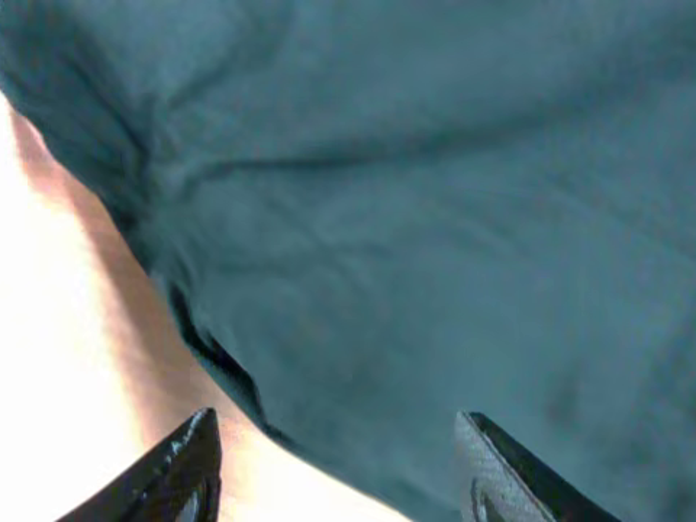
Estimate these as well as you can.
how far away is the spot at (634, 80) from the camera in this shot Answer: It's 6.0 inches away.
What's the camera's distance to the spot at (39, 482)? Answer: It's 14.6 inches away.
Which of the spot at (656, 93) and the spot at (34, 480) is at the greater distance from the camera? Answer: The spot at (34, 480) lies farther out.
